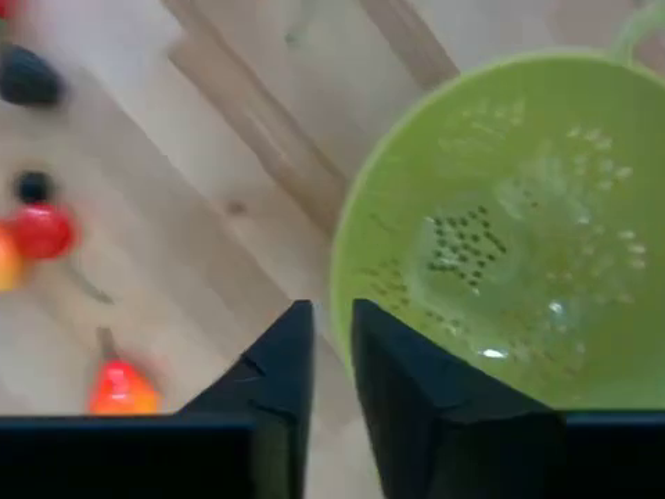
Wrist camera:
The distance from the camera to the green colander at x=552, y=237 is 21.3 centimeters.
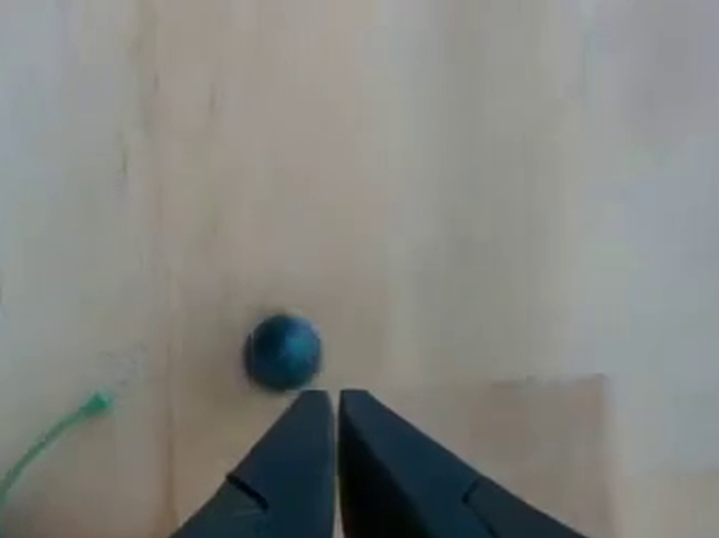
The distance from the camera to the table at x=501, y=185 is 14.7 centimeters.
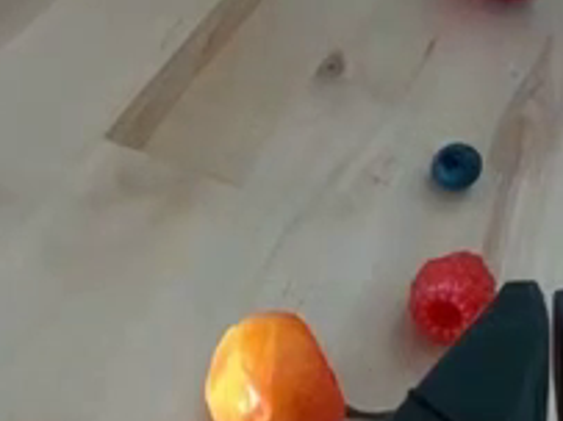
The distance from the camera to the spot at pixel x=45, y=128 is 29.4 centimeters.
